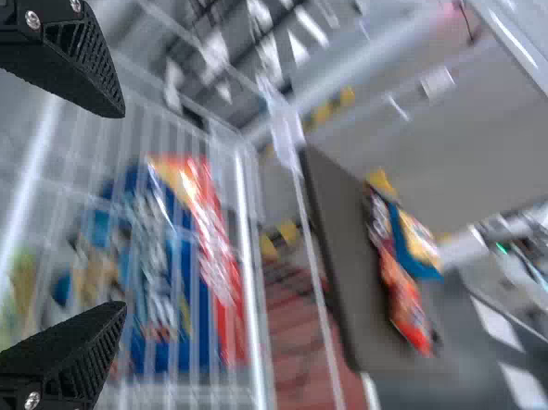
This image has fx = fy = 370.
Tell me how far into the scene point (468, 213) sits, measured from the camera.
A. 1.09 m
B. 1.86 m
B. 1.86 m
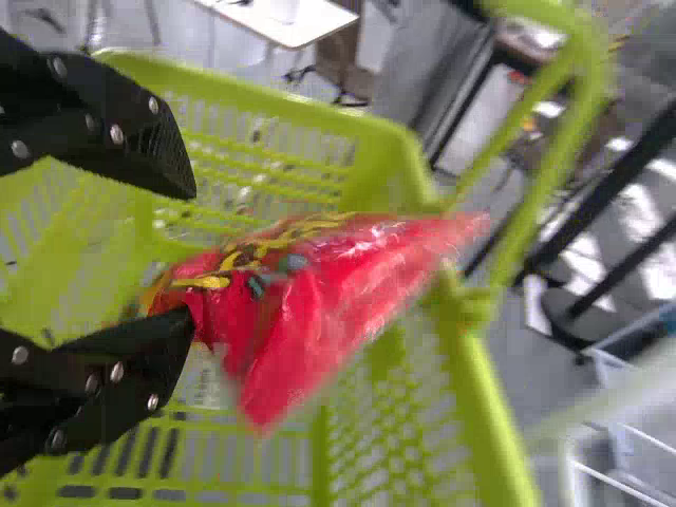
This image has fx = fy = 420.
Tell me how far into the scene point (536, 155) sits, measured from the camera.
A. 2.08 m
B. 1.18 m
A. 2.08 m
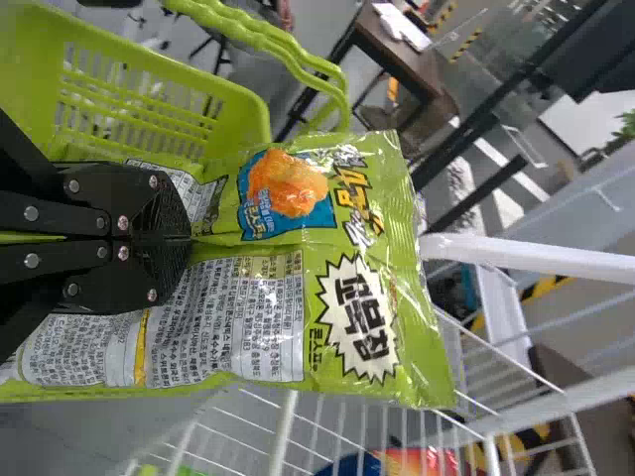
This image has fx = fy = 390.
Tell me how far into the scene point (586, 85) sits, measured from the camera.
A. 0.98 m
B. 0.67 m
C. 1.43 m
C. 1.43 m
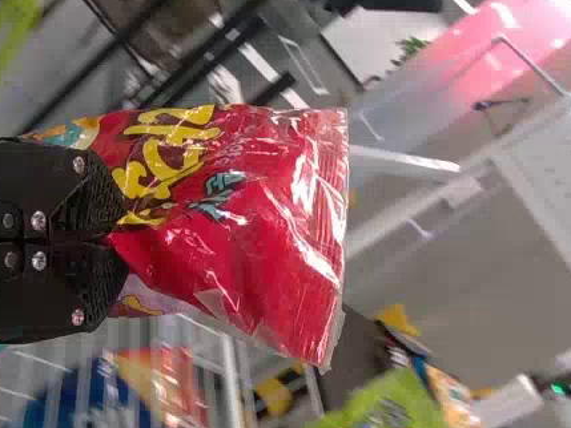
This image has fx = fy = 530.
Tell me how far into the scene point (373, 201) sits, measured from the camera.
A. 2.07 m
B. 3.49 m
C. 5.86 m
D. 9.86 m
A. 2.07 m
